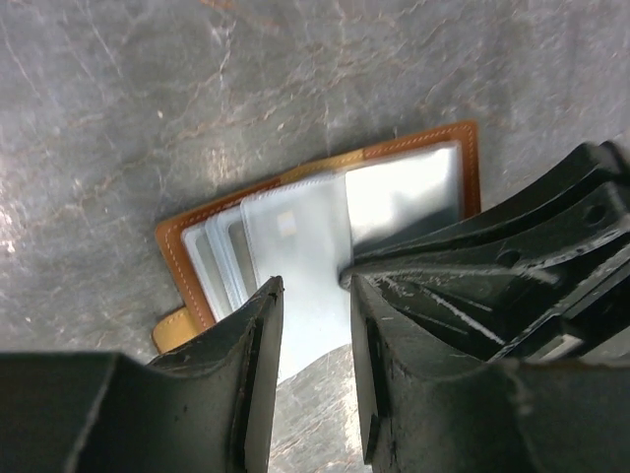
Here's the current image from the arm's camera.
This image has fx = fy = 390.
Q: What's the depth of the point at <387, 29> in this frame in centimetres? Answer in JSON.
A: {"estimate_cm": 18.4}
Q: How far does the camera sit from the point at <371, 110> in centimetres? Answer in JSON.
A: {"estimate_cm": 19.2}
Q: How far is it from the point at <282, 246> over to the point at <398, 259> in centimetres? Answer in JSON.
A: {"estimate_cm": 5.5}
